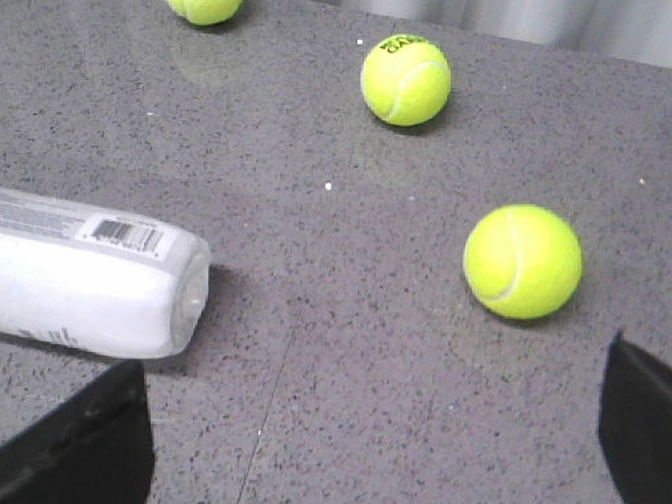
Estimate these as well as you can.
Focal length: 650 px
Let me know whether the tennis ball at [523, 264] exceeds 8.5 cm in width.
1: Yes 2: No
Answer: 2
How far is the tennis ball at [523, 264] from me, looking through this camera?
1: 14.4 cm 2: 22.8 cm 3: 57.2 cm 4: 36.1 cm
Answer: 4
